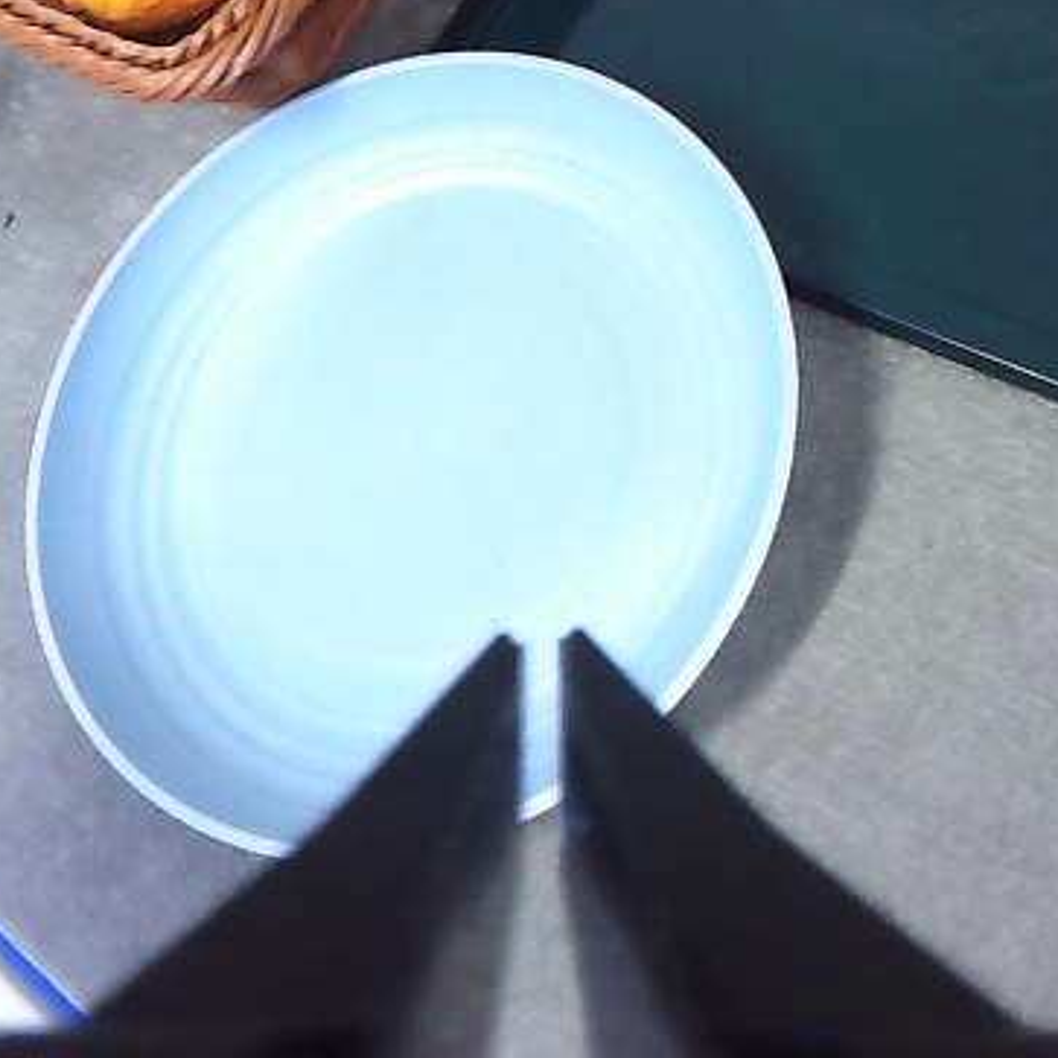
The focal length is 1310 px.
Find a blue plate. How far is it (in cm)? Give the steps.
Location: (432, 374)
Edge pixels: (31, 569), (782, 289)
Size in pixels = sqrt((782 - 31)^2 + (569 - 289)^2) = 801 px
True size ≈ 19.1 cm
Distance = focal length * true size / size in pixels = 1310 * 19.1 / 801 = 31.2 cm
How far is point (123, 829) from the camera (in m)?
0.317
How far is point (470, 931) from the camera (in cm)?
8.5
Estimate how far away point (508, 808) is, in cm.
9.7
